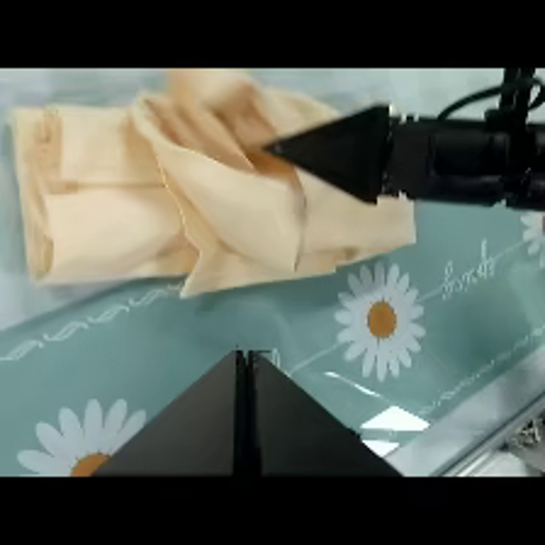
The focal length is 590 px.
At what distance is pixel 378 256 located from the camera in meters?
0.595

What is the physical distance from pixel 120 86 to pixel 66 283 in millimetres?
165

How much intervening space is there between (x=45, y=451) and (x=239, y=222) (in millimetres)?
218

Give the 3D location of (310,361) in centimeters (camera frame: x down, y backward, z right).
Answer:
(7.3, -54.1, 5.2)

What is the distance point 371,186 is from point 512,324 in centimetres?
41.5

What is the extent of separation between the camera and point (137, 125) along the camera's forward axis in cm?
44.9

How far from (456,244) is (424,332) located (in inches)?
4.41

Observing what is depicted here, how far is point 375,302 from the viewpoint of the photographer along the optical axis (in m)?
0.588

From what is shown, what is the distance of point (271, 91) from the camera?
1.630 ft

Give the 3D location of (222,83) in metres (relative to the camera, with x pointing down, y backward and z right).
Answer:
(-0.151, -0.446, -0.024)

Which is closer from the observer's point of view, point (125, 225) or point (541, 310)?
point (125, 225)

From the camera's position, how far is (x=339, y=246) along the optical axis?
1.722 ft

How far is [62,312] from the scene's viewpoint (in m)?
0.430

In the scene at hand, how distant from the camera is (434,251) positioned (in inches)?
25.10

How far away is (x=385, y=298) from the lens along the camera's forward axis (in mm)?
596

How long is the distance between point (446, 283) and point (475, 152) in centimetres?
31.2

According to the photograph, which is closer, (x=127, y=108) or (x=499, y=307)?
(x=127, y=108)

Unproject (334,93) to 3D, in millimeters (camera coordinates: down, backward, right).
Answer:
(-186, -578, 80)

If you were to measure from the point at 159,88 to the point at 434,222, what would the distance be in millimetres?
331

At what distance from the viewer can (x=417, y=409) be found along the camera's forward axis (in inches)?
23.80
